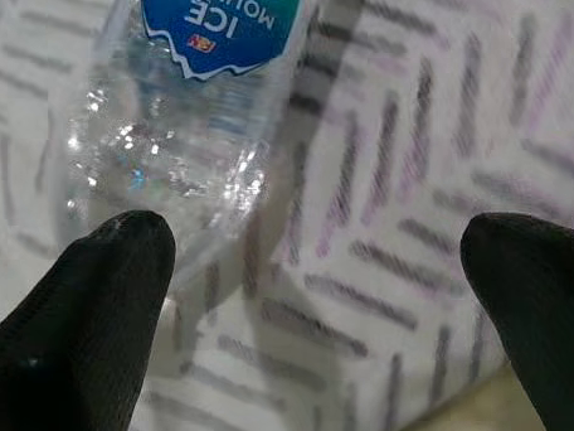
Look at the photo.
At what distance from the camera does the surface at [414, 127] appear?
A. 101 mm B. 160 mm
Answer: B
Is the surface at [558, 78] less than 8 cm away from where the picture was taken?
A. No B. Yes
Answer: A
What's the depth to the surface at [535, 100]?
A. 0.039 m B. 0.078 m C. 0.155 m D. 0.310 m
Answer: C
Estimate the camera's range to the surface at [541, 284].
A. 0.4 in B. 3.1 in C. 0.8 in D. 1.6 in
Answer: B
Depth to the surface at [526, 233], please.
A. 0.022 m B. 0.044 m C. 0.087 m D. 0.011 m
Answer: C
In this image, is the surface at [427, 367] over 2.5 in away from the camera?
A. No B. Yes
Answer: B
